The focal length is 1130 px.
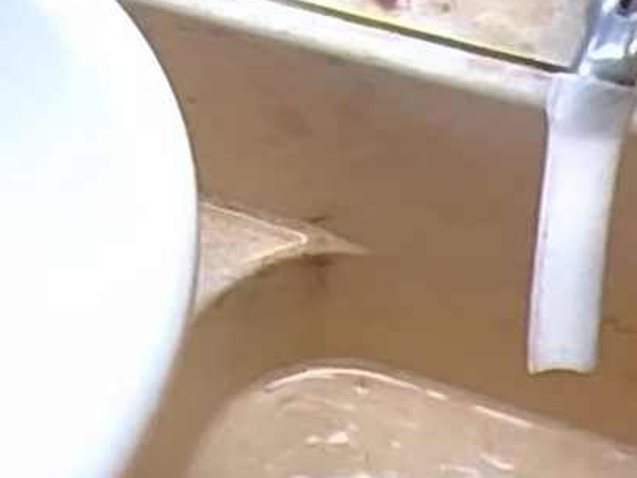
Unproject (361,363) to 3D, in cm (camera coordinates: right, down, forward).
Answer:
(1.9, 5.5, 52.1)

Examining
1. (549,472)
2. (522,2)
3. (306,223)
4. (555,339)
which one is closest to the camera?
(555,339)

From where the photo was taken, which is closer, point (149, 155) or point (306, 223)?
point (149, 155)

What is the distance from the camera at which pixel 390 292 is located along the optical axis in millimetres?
474

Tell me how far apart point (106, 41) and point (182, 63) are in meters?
0.03

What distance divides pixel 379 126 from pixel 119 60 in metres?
0.09

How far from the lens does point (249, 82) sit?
1.293ft

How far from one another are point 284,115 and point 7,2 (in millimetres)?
108

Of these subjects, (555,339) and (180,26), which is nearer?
(555,339)

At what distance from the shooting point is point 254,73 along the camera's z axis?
0.39m

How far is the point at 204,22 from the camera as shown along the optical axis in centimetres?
37.8

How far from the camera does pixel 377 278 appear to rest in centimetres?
46.8

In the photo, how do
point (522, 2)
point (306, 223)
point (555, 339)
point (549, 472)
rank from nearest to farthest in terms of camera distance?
point (555, 339)
point (522, 2)
point (306, 223)
point (549, 472)

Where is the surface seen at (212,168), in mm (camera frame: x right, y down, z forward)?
(-42, -28, 443)

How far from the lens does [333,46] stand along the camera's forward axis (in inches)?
14.56

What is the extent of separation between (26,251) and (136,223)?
5.4cm

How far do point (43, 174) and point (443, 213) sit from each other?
0.499ft

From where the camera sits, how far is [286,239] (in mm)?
454

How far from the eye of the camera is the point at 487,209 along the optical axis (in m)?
0.41

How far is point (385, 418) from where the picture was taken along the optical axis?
52.0 centimetres

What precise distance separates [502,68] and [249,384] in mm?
209

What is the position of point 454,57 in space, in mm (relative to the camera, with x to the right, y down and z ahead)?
(44, -58, 365)

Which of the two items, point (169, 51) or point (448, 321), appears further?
point (448, 321)
